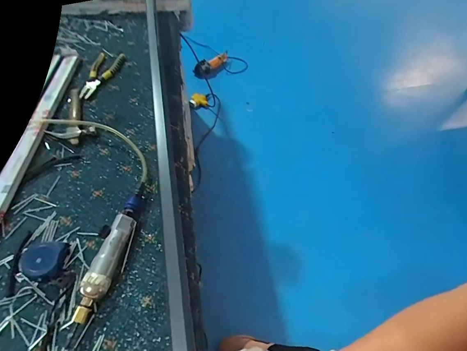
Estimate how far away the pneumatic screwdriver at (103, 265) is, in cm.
52.2
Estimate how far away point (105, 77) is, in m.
0.83
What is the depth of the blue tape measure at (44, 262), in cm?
51.8
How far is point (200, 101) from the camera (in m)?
1.77
